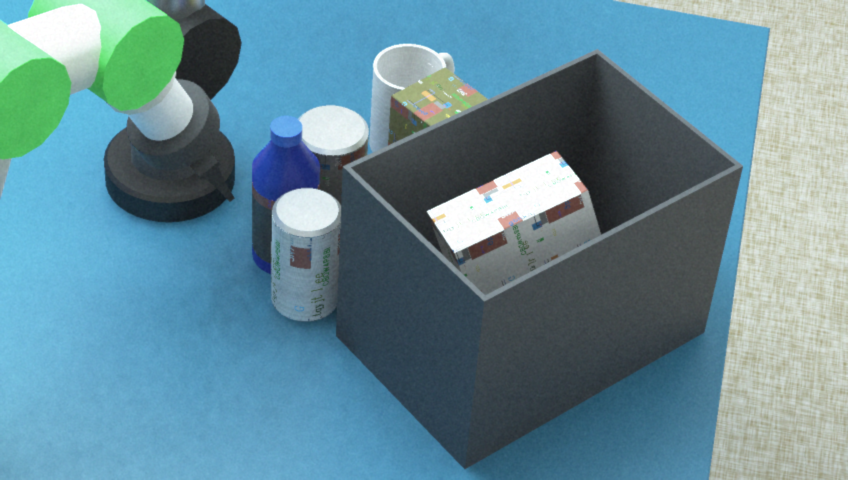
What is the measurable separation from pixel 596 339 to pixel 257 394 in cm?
31.9

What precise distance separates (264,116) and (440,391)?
483 mm

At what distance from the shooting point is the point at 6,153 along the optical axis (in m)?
1.553

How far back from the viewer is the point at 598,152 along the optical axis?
76.10 inches

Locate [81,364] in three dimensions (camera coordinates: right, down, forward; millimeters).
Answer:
(-322, 117, 1841)

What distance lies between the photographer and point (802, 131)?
329.3 centimetres

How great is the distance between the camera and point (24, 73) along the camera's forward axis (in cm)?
152.0

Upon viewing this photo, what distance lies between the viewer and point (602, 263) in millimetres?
1711

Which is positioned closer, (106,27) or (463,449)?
(106,27)

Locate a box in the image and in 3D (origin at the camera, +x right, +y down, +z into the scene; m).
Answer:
(515, 223), at (0.080, -0.014, 1.712)

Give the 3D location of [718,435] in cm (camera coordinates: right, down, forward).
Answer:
(42.1, 27.9, 280.2)

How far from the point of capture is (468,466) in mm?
1779

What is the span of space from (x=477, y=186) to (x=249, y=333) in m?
0.260

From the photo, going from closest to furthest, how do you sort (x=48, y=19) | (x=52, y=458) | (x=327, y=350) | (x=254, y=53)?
(x=48, y=19) → (x=52, y=458) → (x=327, y=350) → (x=254, y=53)

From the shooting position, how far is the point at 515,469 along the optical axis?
1.781m

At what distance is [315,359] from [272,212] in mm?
148

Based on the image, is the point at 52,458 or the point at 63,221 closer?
the point at 52,458

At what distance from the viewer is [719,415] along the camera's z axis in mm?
2829
